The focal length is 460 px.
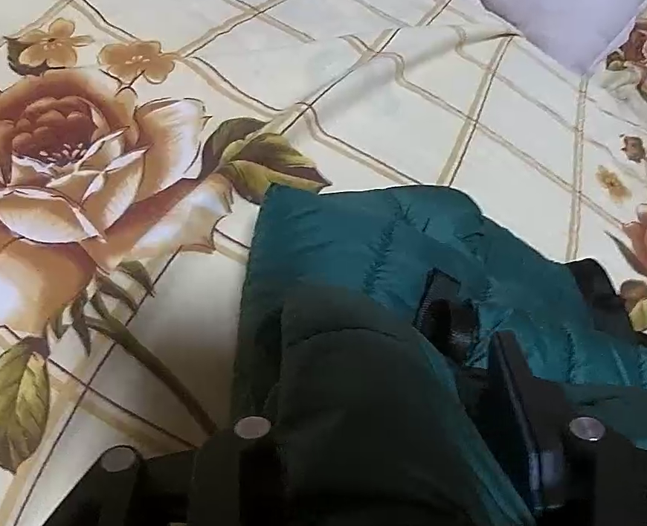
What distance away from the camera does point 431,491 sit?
0.242 feet

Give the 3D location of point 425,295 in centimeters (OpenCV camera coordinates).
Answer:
(3.8, 1.2, 16.8)

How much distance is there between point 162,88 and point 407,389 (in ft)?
0.790

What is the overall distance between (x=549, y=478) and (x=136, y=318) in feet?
0.568

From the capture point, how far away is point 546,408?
0.084 m

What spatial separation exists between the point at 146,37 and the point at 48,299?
0.188 meters

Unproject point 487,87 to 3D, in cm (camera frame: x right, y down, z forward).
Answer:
(14.3, -15.8, 36.9)

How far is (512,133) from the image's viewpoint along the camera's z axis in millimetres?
345

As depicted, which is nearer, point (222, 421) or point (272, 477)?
point (272, 477)

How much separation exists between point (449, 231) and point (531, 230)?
123 mm

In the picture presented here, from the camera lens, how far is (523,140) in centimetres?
34.5

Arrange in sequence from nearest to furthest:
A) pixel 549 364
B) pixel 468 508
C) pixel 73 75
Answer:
pixel 468 508 < pixel 549 364 < pixel 73 75

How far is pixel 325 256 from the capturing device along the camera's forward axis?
16.9cm

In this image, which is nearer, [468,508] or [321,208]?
[468,508]

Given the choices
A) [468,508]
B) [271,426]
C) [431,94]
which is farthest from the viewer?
[431,94]

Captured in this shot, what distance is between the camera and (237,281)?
217 millimetres

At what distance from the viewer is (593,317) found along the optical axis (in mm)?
229

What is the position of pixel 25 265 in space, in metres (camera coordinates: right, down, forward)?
(-0.144, 0.003, 0.186)

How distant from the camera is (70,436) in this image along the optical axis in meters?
0.159

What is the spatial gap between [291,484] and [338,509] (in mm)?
11

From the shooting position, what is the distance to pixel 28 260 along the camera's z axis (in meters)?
0.187

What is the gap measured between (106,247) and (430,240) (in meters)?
0.151

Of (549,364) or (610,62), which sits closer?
(549,364)
